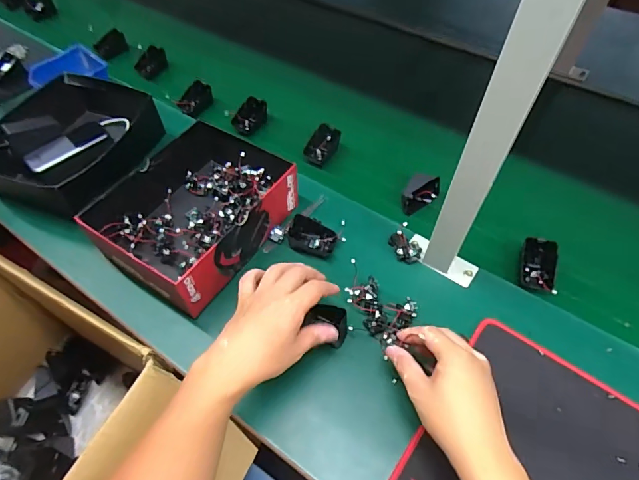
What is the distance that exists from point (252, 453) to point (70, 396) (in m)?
0.433

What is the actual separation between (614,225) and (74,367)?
924 millimetres

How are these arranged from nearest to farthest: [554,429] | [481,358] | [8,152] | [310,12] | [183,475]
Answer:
1. [183,475]
2. [481,358]
3. [554,429]
4. [8,152]
5. [310,12]

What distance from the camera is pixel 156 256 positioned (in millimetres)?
573

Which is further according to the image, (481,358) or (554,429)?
(554,429)

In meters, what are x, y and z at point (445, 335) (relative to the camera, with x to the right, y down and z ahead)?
(0.128, 0.098, 0.426)

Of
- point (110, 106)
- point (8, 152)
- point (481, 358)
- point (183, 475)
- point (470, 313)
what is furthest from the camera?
point (110, 106)

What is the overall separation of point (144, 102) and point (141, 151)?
0.262 ft

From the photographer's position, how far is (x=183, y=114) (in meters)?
0.744

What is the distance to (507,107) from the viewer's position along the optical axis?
13.95 inches

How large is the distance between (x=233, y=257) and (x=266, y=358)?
181mm

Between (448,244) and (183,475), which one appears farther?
(448,244)

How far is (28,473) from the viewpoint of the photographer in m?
0.649

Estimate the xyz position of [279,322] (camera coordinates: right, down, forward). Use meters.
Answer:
(-0.040, 0.083, 0.412)

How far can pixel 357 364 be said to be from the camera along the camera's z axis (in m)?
0.512

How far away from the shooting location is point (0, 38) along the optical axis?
826 millimetres

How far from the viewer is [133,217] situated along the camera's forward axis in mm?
590

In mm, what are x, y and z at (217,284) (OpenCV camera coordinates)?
(-137, 59, 548)

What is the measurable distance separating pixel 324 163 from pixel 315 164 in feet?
0.051

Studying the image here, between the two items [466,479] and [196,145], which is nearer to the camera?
[466,479]

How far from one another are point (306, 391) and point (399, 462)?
0.425ft

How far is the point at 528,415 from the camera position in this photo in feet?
1.569

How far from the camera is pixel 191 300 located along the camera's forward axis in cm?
50.4
